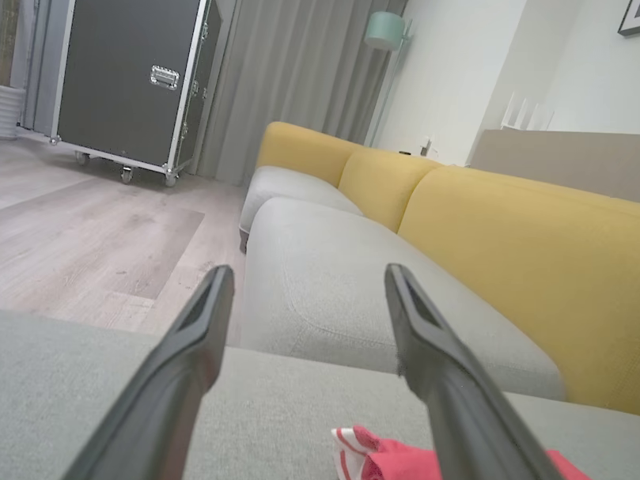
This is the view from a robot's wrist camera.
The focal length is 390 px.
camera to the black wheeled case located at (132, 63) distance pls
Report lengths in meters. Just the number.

2.21

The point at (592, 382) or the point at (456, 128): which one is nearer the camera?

point at (592, 382)

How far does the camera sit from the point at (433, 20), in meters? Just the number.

2.78

